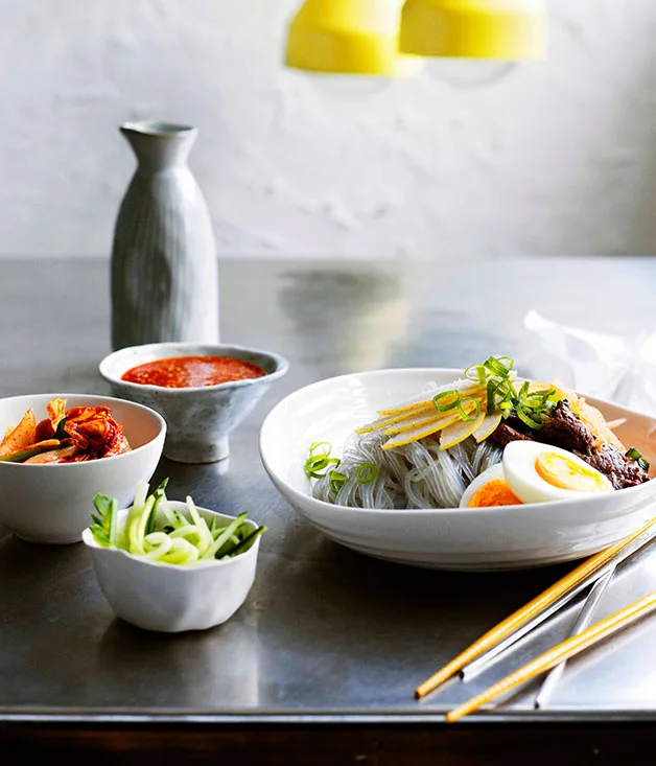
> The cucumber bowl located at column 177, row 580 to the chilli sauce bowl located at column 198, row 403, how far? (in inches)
Approximately 10.4 inches.
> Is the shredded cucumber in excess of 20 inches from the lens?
Yes.
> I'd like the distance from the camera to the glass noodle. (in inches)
Approximately 40.5 inches.
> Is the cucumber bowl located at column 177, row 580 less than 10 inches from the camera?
No.
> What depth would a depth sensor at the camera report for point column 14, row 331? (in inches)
Approximately 62.2 inches.
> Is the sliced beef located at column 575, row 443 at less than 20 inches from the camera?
No.
